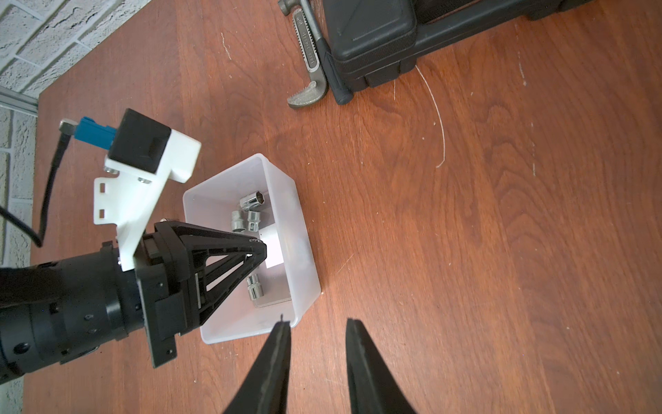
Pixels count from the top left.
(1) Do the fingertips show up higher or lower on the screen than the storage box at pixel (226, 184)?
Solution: Lower
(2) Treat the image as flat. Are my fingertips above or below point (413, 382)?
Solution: Above
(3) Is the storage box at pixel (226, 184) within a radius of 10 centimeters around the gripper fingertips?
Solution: Nope
